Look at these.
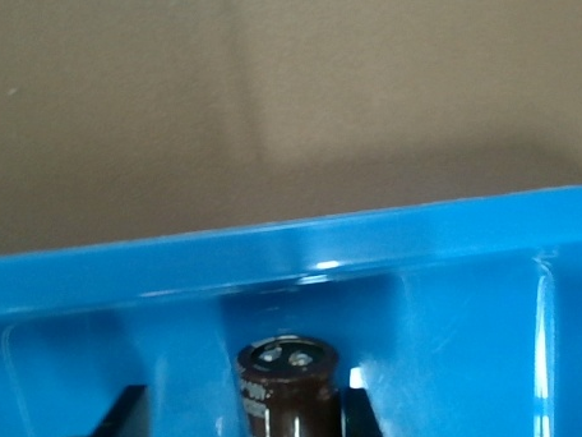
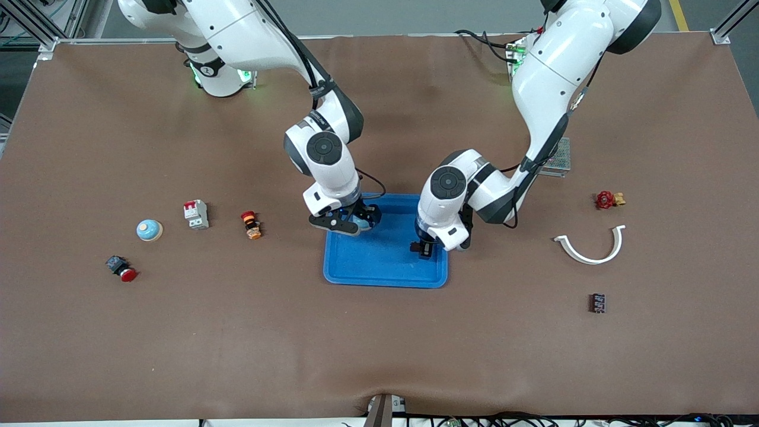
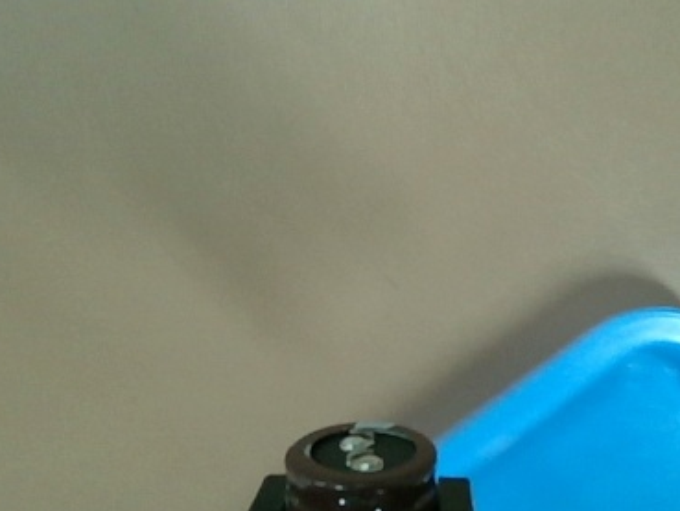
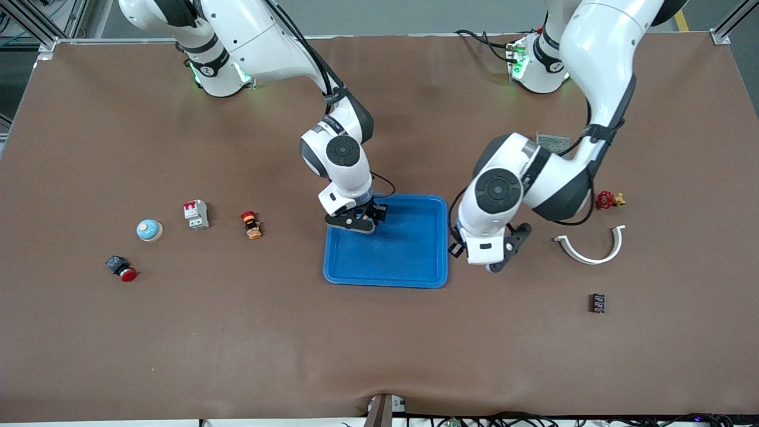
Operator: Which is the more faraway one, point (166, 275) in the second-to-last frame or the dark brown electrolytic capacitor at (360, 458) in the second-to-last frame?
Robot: point (166, 275) in the second-to-last frame
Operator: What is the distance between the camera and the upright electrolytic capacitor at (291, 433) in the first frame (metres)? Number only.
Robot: 0.129
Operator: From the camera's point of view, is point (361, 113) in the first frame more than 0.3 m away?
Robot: No.
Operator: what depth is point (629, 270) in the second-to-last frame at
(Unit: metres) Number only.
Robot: 0.281
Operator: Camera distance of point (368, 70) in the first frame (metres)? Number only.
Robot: 0.147
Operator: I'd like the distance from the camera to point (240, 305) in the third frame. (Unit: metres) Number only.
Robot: 0.317
